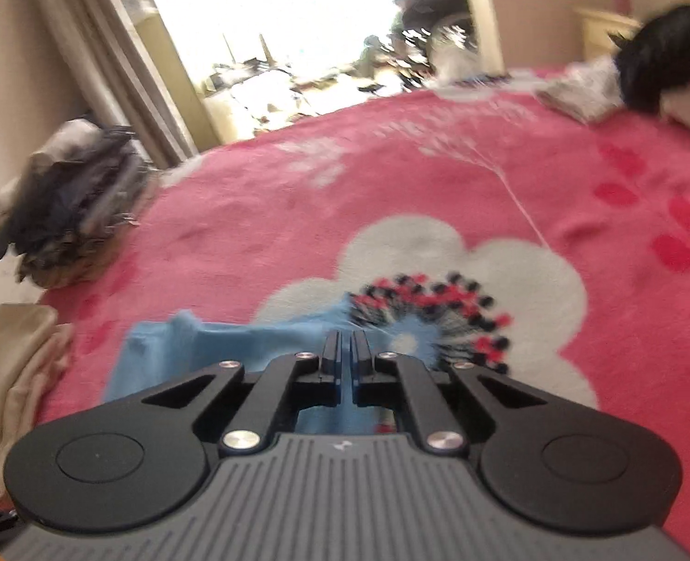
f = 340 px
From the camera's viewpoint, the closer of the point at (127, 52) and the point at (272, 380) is the point at (272, 380).
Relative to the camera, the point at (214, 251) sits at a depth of 13.4 inches.
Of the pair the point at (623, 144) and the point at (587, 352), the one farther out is the point at (623, 144).
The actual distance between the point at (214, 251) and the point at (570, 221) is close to 13.0 inches.
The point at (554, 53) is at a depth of 39.5 inches.
